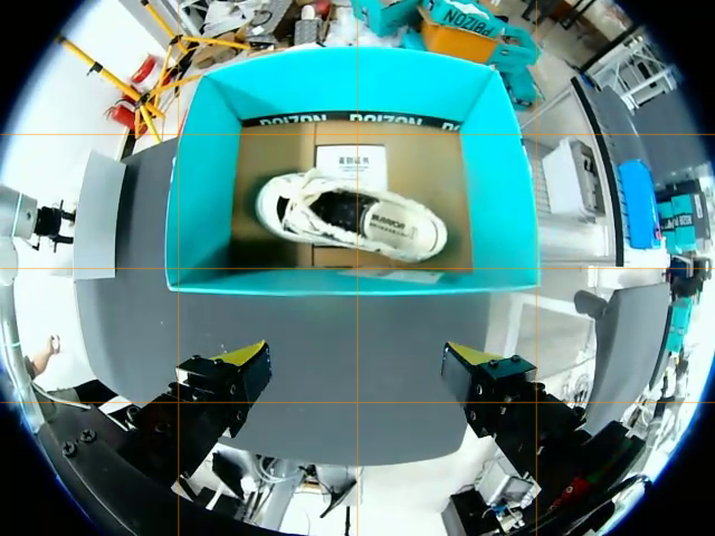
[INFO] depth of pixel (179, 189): 20.3 centimetres.
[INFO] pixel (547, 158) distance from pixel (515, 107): 38.5 centimetres.
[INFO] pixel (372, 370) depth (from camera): 35.3 centimetres.
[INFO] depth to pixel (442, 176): 34.4 centimetres.
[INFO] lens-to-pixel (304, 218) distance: 26.2 centimetres.
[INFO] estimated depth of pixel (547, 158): 91.5 centimetres.
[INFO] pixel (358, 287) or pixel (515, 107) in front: Pixel (358, 287).
